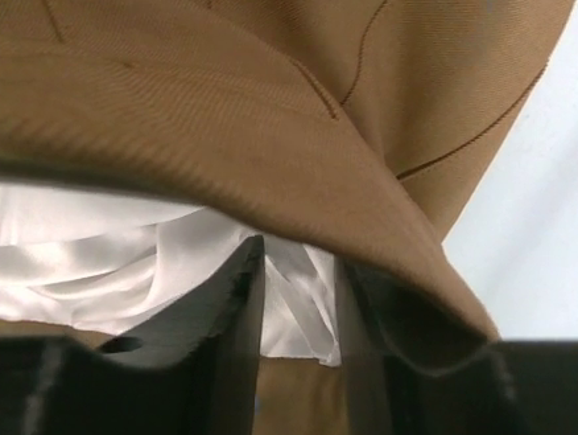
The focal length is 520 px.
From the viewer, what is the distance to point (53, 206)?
4.72 inches

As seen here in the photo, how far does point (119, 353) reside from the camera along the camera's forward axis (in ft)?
0.23

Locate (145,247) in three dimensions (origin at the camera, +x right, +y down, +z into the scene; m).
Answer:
(-0.040, 0.008, 0.145)

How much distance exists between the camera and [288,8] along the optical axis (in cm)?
12.6

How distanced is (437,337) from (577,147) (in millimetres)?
146

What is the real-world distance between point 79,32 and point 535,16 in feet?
0.36

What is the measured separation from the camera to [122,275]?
0.479ft

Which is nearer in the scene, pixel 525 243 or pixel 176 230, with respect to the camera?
pixel 176 230

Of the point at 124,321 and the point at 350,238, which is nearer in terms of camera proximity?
the point at 350,238

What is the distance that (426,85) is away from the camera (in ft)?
0.45

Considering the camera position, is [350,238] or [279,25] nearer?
[350,238]

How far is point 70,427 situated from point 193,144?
0.154 feet

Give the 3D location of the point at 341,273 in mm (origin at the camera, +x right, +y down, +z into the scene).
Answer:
(13, 14, 131)

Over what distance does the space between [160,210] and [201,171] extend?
0.07m

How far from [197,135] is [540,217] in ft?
0.56

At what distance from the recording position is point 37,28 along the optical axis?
0.11 meters

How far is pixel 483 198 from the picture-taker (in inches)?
7.73

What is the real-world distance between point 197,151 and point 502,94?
9.4 centimetres

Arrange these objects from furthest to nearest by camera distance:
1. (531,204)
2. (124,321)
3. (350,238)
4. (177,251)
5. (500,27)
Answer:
(531,204), (124,321), (177,251), (500,27), (350,238)

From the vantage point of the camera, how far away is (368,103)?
14.4 cm

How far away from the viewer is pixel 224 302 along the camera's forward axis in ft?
0.32

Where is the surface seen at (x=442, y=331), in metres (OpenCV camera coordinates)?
(0.024, 0.018, 0.081)

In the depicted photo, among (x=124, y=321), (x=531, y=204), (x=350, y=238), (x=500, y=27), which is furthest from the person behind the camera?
(x=531, y=204)
